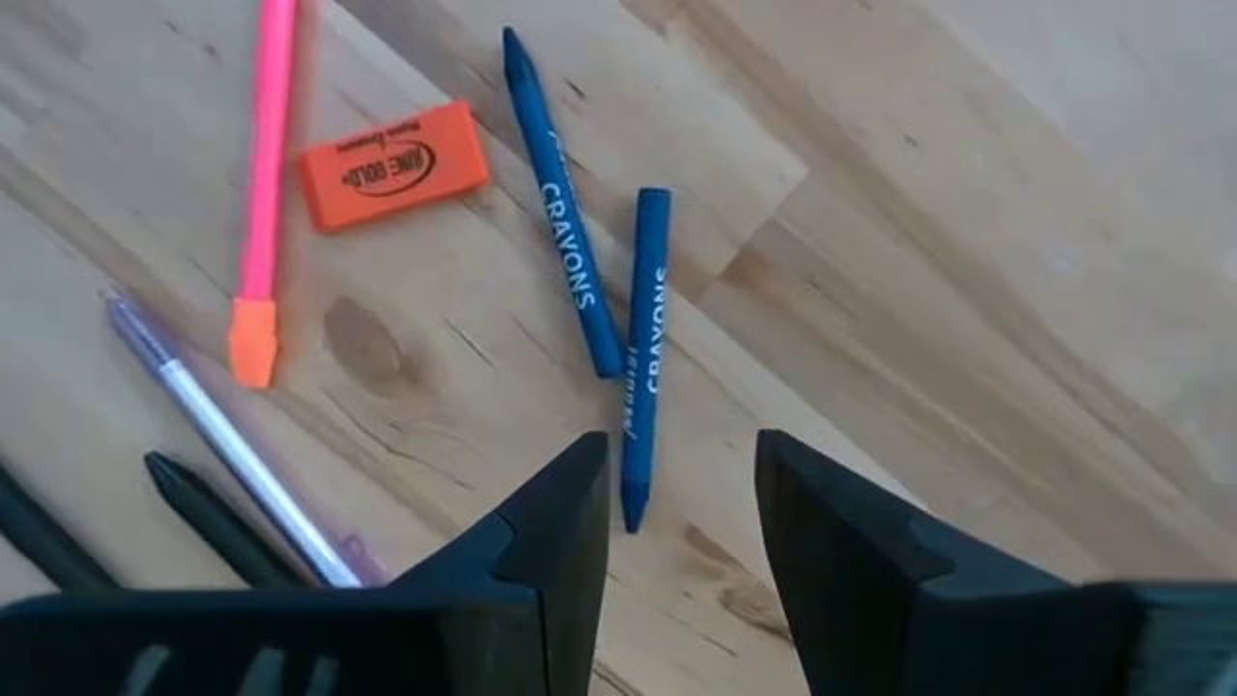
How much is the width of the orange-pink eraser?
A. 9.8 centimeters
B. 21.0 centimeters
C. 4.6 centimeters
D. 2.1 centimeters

D

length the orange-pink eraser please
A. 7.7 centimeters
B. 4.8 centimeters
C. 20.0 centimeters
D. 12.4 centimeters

B

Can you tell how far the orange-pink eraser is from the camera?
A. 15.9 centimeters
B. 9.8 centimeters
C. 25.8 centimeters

A

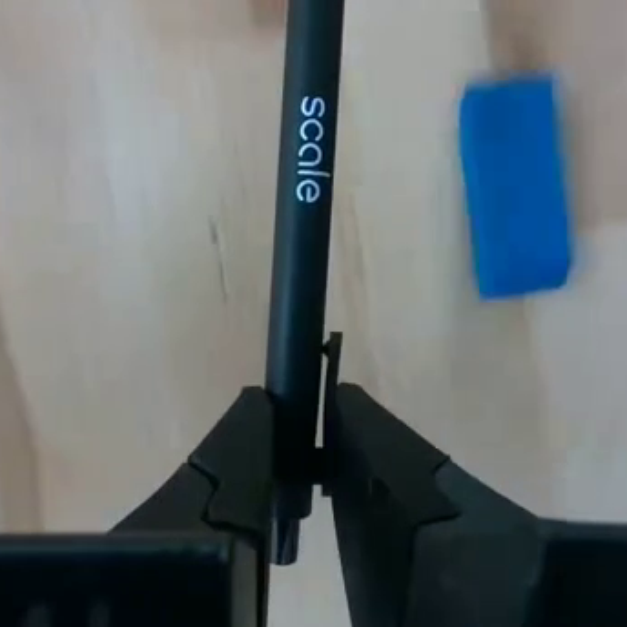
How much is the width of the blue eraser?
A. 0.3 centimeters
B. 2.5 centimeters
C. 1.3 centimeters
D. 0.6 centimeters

B

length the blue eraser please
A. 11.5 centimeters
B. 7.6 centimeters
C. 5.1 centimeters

C

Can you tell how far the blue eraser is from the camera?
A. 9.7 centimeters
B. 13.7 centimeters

B

